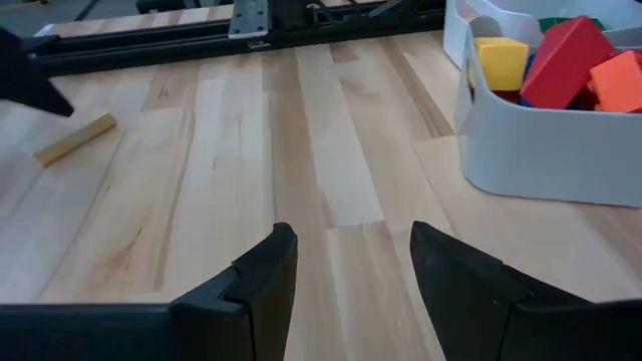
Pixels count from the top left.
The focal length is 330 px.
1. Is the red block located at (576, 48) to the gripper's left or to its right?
right
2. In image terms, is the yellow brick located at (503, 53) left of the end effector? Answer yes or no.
no
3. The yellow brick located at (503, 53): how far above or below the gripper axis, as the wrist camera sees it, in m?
0.064m up
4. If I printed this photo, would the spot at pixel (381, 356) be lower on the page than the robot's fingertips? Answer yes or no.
yes
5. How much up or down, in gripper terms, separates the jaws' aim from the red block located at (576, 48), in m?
0.066m up
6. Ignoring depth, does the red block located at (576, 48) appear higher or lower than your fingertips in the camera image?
higher
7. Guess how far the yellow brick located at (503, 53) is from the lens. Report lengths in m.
0.225m
